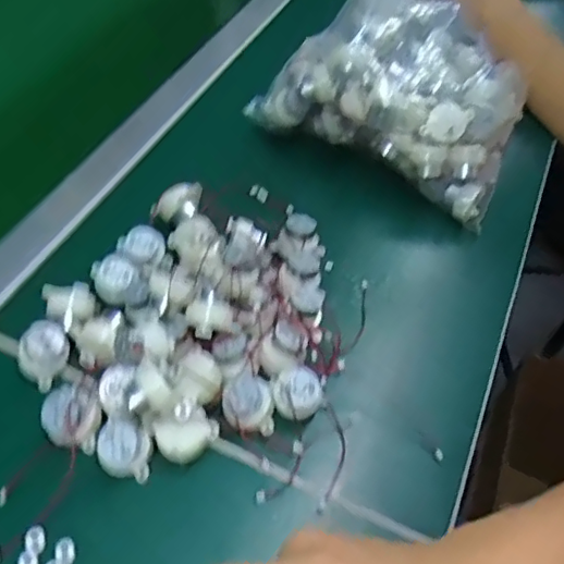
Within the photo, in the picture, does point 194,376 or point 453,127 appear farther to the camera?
point 453,127

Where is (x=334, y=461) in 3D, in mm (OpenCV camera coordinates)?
(34, 115, 390)

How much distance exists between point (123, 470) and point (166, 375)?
2.42 inches

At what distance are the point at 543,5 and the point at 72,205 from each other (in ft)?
2.555

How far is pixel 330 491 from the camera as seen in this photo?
1.244 feet

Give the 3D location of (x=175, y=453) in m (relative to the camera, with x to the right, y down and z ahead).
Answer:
(-0.064, 0.104, 0.367)

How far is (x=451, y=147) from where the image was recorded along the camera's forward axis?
50.8 cm

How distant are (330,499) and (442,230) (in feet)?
0.919

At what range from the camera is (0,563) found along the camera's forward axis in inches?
13.36

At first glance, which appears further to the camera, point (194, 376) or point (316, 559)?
point (194, 376)

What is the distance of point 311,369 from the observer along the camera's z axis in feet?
1.335

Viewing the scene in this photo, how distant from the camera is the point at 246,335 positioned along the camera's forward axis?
0.426 metres

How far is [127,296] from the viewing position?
1.426ft

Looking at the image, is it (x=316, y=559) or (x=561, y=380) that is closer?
(x=316, y=559)

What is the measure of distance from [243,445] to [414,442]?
11.6 cm

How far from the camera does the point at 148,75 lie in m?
0.918

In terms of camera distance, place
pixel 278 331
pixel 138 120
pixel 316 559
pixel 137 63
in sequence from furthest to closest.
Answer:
pixel 137 63, pixel 138 120, pixel 278 331, pixel 316 559

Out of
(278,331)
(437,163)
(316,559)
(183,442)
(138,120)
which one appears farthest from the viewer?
(138,120)

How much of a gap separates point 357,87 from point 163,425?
1.039 feet

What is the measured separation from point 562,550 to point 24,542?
0.929 ft

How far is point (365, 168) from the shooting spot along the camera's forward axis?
56.7 centimetres

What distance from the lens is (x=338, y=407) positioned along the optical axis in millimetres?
414

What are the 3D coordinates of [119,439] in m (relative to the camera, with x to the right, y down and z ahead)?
(-0.097, 0.094, 0.360)
